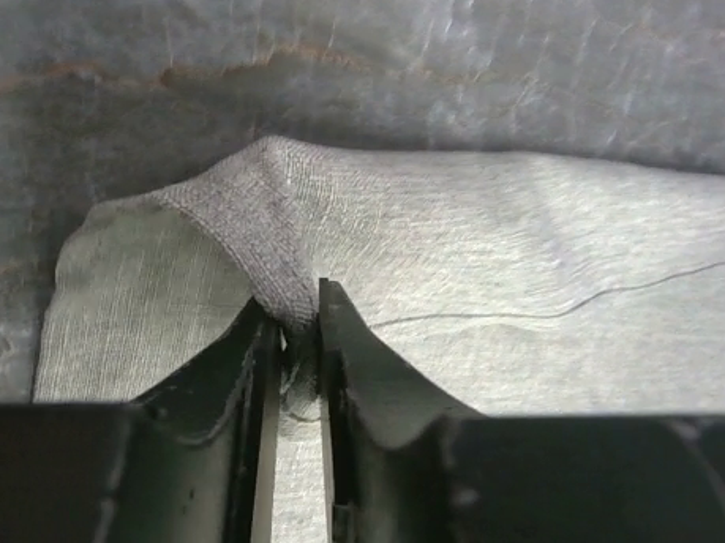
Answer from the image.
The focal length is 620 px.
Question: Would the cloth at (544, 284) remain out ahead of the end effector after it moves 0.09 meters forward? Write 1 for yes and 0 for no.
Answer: 0

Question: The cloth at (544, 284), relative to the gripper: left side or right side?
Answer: Right.

